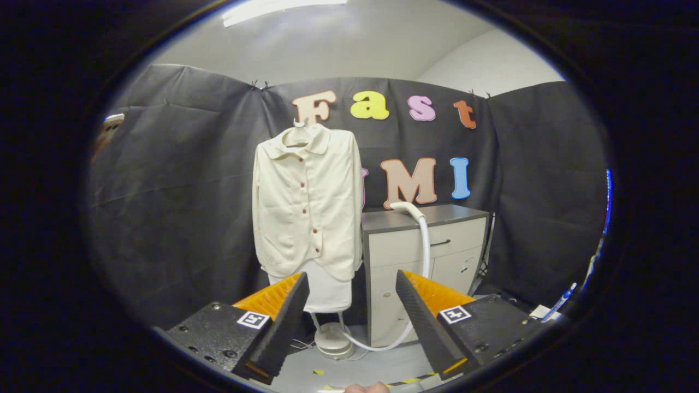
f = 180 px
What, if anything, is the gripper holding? The gripper is not holding anything.
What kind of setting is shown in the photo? It is an indoor area enclosed by dark curtains with colourful letters attached to them.
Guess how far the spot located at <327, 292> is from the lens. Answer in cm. 60.0 centimeters
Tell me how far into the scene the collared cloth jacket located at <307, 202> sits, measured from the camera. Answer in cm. 60.8 centimeters
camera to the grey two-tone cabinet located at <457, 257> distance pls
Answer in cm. 62.0 centimeters
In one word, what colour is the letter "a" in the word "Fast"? Yellow
